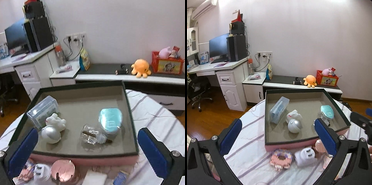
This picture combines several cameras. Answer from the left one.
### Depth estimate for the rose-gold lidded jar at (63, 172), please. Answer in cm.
16.8 centimetres

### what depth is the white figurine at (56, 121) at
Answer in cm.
26.7 centimetres

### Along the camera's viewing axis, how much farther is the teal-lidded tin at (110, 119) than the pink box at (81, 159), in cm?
7.6 centimetres

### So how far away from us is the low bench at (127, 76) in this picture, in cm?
107.3 centimetres

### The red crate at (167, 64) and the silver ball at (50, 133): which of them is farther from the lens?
the red crate

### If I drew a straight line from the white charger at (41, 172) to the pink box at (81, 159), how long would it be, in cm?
8.0 centimetres

